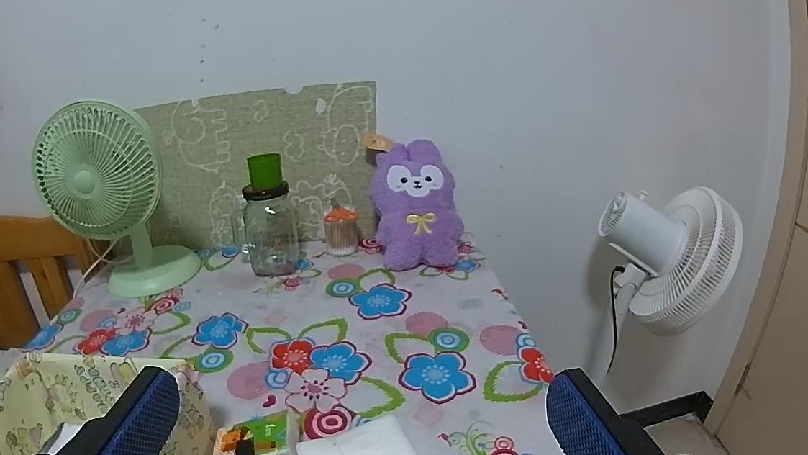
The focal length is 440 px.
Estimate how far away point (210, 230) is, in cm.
82.9
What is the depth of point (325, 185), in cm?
80.4
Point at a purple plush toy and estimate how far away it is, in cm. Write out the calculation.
Position in the image: (411, 188)
Edge pixels: (379, 212), (453, 199)
Size in the image = sqrt((453 - 379)^2 + (212 - 199)^2) = 75 px
Physical size: about 12.2 cm
Depth = focal length * physical size / size in the image = 440 * 12.2 / 75 = 71.6 cm
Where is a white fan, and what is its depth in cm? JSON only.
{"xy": [683, 253], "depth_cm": 63.3}
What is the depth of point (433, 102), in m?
0.750
